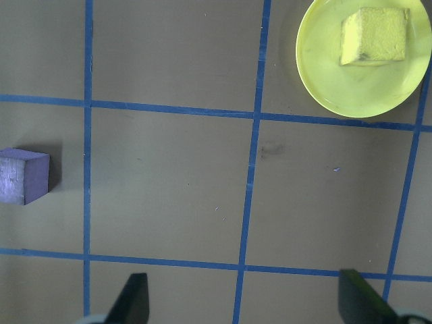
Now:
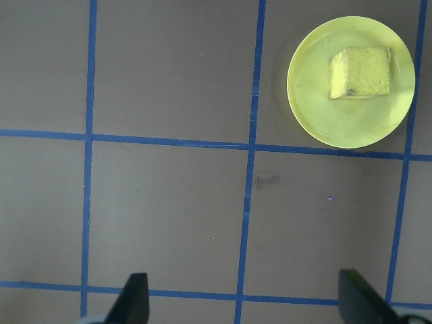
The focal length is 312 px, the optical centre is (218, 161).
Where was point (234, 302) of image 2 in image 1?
[236, 271]
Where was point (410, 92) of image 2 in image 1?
[426, 58]
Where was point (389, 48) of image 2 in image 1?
[407, 9]
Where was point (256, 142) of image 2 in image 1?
[262, 111]
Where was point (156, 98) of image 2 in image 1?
[158, 63]
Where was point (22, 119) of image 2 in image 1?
[18, 84]
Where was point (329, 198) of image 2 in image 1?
[335, 170]
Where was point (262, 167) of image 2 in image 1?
[267, 136]
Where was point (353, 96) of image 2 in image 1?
[365, 62]
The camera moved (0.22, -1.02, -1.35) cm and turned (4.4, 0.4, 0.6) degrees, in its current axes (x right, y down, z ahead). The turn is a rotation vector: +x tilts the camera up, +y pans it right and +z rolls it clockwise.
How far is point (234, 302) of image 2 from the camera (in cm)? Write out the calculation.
Same point in image 1: (236, 271)
Lens distortion: small
Corrected for the turn = (236, 271) rotated by (-4.4, -0.4, -0.6) degrees = (236, 299)
Parallax in y = 299 - 302 = -3 px, too small to triangulate
Depth ≈ 49.9 cm
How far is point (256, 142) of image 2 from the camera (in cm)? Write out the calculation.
Same point in image 1: (262, 111)
Lens distortion: small
Corrected for the turn = (262, 111) rotated by (-4.4, -0.4, -0.6) degrees = (259, 135)
Parallax in y = 135 - 142 = -7 px, too small to triangulate
Depth ≈ 47.1 cm
